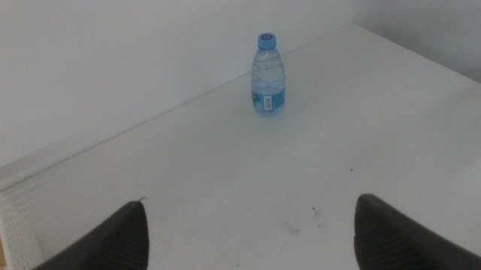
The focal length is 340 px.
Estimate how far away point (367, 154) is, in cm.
59.2
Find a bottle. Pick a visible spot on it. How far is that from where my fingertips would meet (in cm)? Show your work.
Where the fingertips would meet: at (252, 223), depth ≈ 11.9 cm
Bottle: at (267, 78), depth ≈ 61.5 cm
Forward = object depth - fingertip depth = 61.5 - 11.9 = 49.6 cm
Right of the fingertips ≈ 4.5 cm
Down from the fingertips ≈ -13.4 cm
Straight-line distance = sqrt(forward^2 + right^2 + down^2) = sqrt(49.6^2 + 4.5^2 + (-13.4)^2) = 51.6 cm
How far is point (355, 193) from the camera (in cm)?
54.1
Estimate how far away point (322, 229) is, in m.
0.505
